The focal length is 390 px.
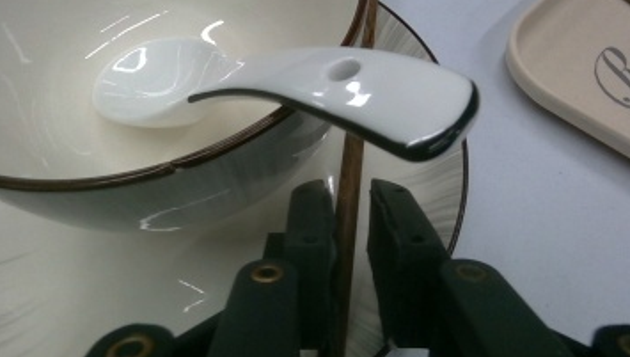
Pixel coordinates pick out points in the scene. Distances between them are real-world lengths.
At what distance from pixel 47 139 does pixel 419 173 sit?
0.122 m

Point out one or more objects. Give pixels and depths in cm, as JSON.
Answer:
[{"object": "chopstick", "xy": [343, 206], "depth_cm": 9.7}, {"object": "plate", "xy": [15, 313], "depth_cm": 11.6}, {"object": "spoon", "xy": [325, 86], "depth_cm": 6.4}, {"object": "bowl", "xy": [48, 166], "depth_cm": 11.6}]

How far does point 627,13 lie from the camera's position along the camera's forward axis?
0.192m

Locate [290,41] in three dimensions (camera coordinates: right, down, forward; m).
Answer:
(-0.008, -0.046, 0.130)

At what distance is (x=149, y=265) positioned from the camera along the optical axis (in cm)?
12.7

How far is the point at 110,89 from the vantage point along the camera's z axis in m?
0.131

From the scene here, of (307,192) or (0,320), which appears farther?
(0,320)

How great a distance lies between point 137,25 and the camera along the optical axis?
0.137 meters

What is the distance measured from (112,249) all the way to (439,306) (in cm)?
11.0

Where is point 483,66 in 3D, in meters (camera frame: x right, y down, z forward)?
(0.078, -0.052, 0.179)

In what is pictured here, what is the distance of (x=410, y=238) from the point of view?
0.246 feet

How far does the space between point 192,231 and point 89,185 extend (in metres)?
0.069

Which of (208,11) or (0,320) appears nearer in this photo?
(0,320)

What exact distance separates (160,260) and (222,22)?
0.087 meters

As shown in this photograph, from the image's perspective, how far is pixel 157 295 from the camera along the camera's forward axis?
4.81 inches

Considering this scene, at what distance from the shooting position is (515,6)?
0.201 meters

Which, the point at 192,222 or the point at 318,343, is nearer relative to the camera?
the point at 318,343

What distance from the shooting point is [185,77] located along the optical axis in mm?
133
